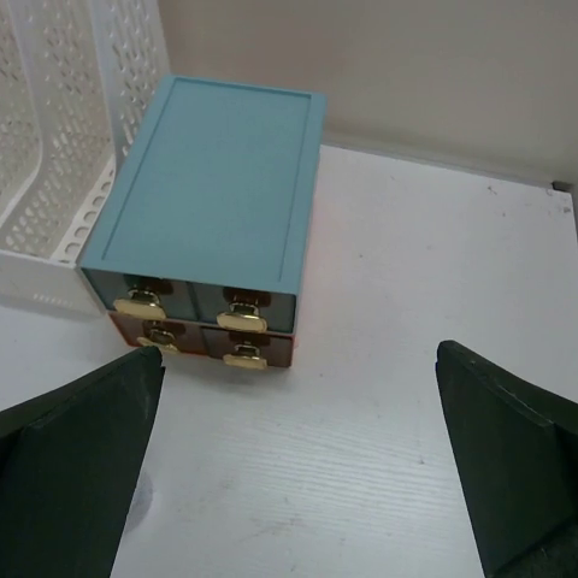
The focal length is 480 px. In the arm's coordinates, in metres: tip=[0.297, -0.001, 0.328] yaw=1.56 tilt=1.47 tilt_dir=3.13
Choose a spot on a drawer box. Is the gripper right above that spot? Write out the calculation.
Drawer box: pixel (199, 240)
Where the gripper would land: (280, 518)
Error right in the picture ~ -0.072 m
Error up in the picture ~ 0.173 m
Picture right, in the arm's axes = (cos(yaw), sin(yaw)) = (cos(1.56), sin(1.56)) = (0.011, 1.000)
Picture up, in the arm's axes = (-sin(yaw), cos(yaw)) = (-1.000, 0.011)
Move = error right * picture right + error up * picture up = -0.072 * (0.011, 1.000) + 0.173 * (-1.000, 0.011) = (-0.174, -0.070) m
Target = tip + move = (0.297, -0.001) + (-0.174, -0.070) = (0.123, -0.071) m
Length of the move = sqrt((-0.174)**2 + (-0.070)**2) = 0.188 m
Lined up (within 0.02 m)? 0.188 >= 0.02, so no
